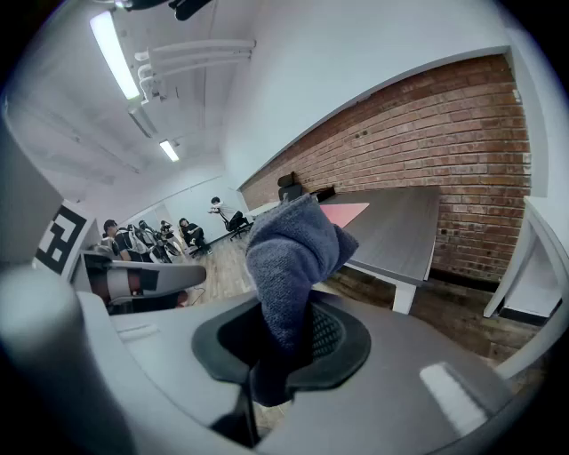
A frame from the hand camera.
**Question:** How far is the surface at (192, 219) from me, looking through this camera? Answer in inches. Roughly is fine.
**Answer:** 166 in

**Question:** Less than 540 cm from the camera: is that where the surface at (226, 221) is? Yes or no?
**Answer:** yes

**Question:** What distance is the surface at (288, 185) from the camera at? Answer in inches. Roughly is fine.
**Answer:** 71 in

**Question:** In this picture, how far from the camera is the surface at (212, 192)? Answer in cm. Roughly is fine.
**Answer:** 437 cm

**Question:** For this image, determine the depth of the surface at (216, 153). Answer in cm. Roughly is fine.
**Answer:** 420 cm

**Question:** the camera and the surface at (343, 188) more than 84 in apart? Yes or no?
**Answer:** no

